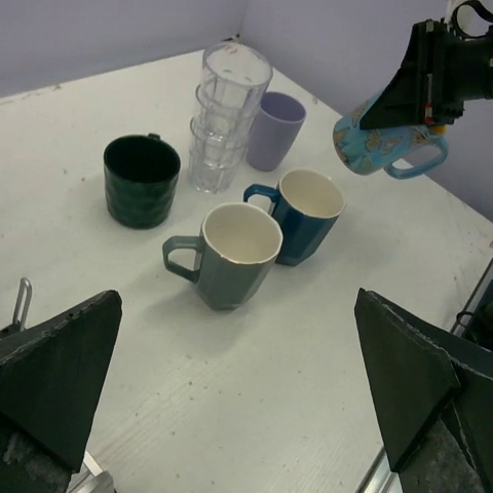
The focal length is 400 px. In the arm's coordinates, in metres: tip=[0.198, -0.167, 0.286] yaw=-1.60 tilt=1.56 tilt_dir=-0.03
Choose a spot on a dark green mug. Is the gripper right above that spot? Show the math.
Dark green mug: at (141, 164)
Where the gripper would land: (165, 480)
Offset right in the picture ≈ -0.085 m
Offset up in the picture ≈ 0.347 m
Picture right, in the arm's axes = (cos(yaw), sin(yaw)) = (cos(-1.60), sin(-1.60)) = (-0.029, -1.000)
Picture up, in the arm's axes = (-sin(yaw), cos(yaw)) = (1.000, -0.029)
Move = offset right × picture right + offset up × picture up = -0.085 × (-0.029, -1.000) + 0.347 × (1.000, -0.029) = (0.349, 0.075) m
Target = tip + move = (0.198, -0.167) + (0.349, 0.075) = (0.547, -0.092) m
Distance to move = √(0.349² + 0.075²) = 0.357 m
Lined up (within 0.02 m)? 0.357 ≥ 0.02, so no
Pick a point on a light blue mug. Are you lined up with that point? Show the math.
Light blue mug: at (369, 151)
Where the gripper would land: (165, 480)
Offset right in the picture ≈ 0.185 m
Offset up in the picture ≈ 0.334 m
Picture right, in the arm's axes = (cos(yaw), sin(yaw)) = (cos(-1.60), sin(-1.60)) = (-0.029, -1.000)
Picture up, in the arm's axes = (-sin(yaw), cos(yaw)) = (1.000, -0.029)
Move = offset right × picture right + offset up × picture up = 0.185 × (-0.029, -1.000) + 0.334 × (1.000, -0.029) = (0.329, -0.195) m
Target = tip + move = (0.198, -0.167) + (0.329, -0.195) = (0.527, -0.362) m
Distance to move = √(0.329² + (-0.195)²) = 0.382 m
Lined up (within 0.02 m)? 0.382 ≥ 0.02, so no
